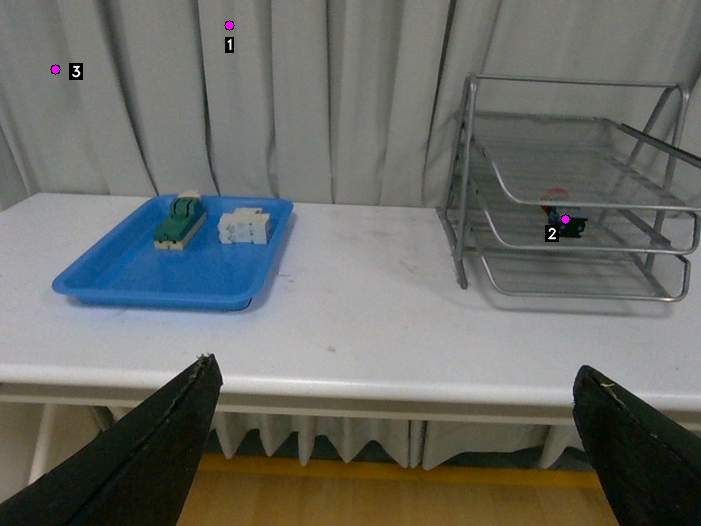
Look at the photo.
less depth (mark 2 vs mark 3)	mark 2
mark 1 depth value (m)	0.65
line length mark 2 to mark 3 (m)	0.84
